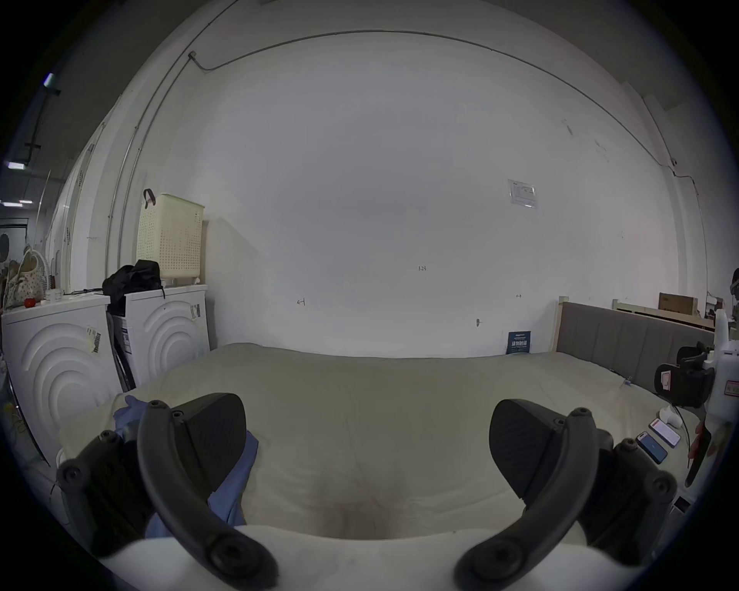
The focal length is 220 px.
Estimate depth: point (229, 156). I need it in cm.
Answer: roughly 107.3 cm
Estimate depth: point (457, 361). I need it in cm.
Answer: roughly 101.8 cm
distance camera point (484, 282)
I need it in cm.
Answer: roughly 109.6 cm
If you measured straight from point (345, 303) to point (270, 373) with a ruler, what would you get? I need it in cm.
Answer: roughly 51.4 cm
